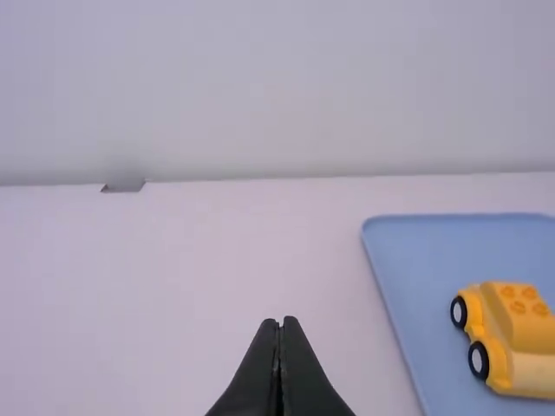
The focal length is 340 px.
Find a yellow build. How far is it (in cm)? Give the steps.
Position in the image: (507, 321)
Endpoints: (502, 282), (502, 393)
Apparent size = 393 - 282 = 111 px
Physical size ≈ 8.3 cm
Depth = focal length · physical size / apparent size = 340 · 8.3 / 111 = 25.4 cm
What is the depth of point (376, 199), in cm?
50.8
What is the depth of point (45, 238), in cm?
44.0
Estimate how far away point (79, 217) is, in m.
0.480
